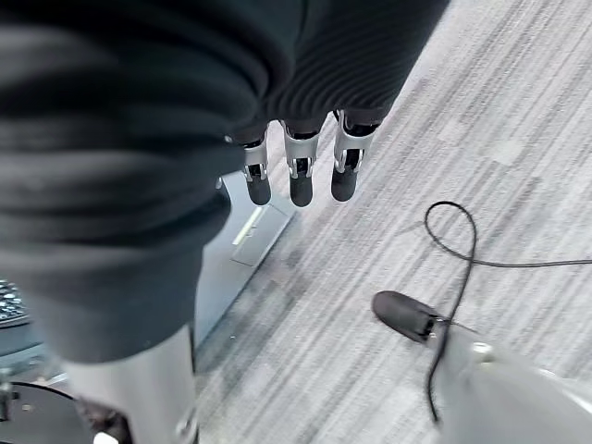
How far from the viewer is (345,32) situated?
0.218 ft

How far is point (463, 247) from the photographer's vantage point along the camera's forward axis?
0.531 meters

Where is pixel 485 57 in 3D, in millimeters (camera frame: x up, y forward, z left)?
(351, 574, -401)

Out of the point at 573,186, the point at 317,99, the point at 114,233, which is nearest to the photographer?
the point at 114,233

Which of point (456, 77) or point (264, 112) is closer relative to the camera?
point (264, 112)

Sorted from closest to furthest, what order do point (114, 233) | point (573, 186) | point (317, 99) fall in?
point (114, 233) → point (317, 99) → point (573, 186)

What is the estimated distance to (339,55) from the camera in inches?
2.86

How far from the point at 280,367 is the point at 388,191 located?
42.8 centimetres

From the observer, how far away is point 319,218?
2.105 ft

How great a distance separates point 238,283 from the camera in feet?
2.273

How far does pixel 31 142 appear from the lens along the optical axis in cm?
4.4

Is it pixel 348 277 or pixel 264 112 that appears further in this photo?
pixel 348 277

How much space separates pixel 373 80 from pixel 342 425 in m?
0.617

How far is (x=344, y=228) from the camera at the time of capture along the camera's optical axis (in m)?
0.614

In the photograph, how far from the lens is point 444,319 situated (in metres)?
0.512

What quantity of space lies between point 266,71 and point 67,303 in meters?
0.062

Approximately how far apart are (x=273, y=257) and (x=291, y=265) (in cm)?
5.0

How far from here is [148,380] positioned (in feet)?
0.221

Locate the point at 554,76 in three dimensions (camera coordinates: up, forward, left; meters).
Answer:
(0.293, 0.527, -0.500)

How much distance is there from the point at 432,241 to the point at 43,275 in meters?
0.594

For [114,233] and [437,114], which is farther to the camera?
[437,114]

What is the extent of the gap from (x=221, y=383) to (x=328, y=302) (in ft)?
1.016

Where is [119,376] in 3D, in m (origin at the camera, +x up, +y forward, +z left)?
(-0.030, 0.063, 0.035)
